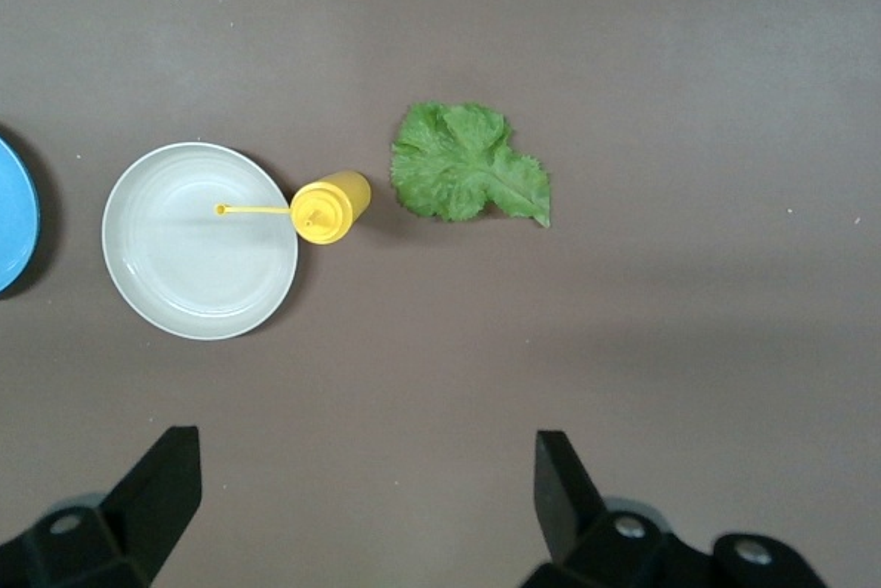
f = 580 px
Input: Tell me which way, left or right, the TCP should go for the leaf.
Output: Right
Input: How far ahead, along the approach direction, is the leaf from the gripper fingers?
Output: 39.5 cm
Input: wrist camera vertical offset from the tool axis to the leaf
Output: Up: 8.1 cm
